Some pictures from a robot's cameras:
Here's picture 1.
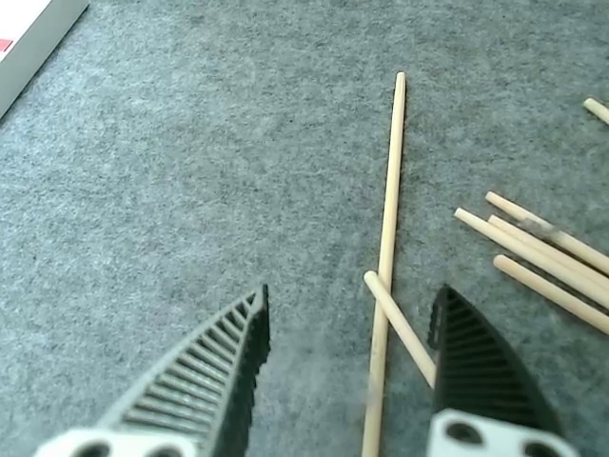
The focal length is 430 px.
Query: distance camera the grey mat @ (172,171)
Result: 22.3 centimetres
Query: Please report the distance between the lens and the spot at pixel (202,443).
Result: 7.6 centimetres
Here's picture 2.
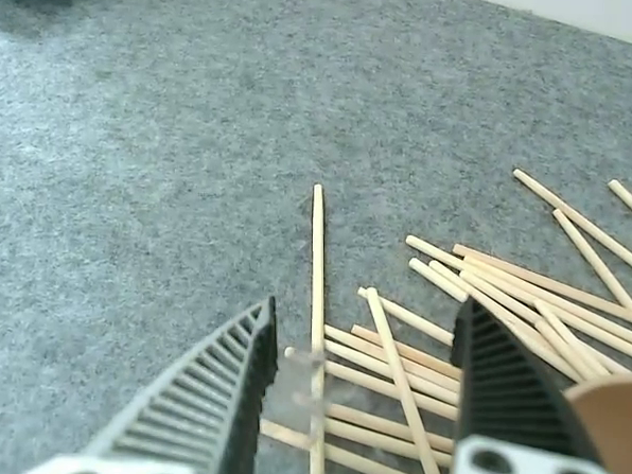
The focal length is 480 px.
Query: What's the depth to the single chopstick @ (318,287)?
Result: 23.3 centimetres
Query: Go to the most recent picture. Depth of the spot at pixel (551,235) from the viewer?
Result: 27.4 centimetres
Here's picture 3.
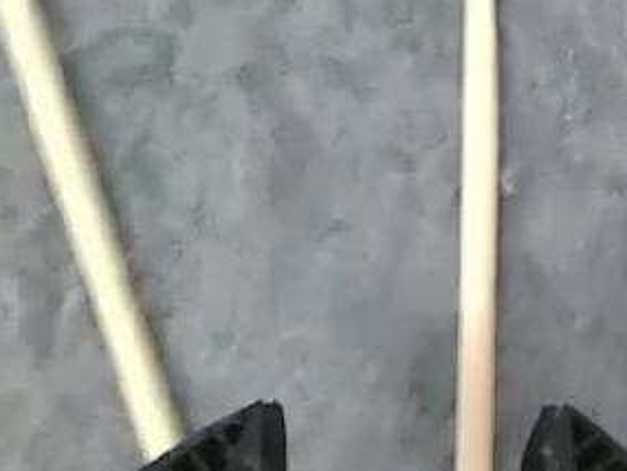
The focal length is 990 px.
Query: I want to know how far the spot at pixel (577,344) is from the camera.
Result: 16.0 centimetres
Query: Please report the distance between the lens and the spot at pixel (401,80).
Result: 16.1 centimetres
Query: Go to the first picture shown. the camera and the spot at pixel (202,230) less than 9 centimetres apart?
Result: no
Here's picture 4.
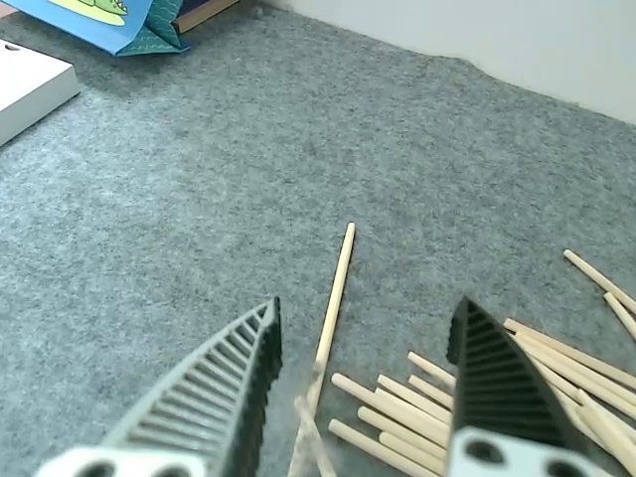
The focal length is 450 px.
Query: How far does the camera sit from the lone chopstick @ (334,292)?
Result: 24.2 centimetres
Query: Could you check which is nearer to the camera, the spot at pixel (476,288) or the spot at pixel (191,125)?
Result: the spot at pixel (476,288)
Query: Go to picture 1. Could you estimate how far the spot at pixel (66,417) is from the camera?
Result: 17.4 centimetres
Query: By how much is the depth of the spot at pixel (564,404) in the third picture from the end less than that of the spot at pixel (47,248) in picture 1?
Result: 12.4 centimetres
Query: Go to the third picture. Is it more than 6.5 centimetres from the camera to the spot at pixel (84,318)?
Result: yes
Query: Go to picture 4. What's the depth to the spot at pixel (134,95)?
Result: 34.2 centimetres
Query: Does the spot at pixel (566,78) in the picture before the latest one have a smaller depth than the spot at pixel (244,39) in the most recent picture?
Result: yes
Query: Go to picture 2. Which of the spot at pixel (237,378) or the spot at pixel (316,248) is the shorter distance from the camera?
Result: the spot at pixel (237,378)
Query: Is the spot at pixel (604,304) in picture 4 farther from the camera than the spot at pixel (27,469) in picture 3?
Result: yes
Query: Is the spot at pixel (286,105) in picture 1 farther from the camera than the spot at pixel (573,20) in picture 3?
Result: yes
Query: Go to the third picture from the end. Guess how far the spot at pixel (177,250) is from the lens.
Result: 24.3 centimetres
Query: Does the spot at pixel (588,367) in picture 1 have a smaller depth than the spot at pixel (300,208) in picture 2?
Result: yes
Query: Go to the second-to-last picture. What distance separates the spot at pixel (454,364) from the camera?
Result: 16.0 centimetres
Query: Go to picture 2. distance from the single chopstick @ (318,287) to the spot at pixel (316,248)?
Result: 2.3 centimetres
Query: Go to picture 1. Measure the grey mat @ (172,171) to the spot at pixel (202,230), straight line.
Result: 4.0 centimetres
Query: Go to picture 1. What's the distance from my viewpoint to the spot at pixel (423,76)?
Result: 22.6 centimetres
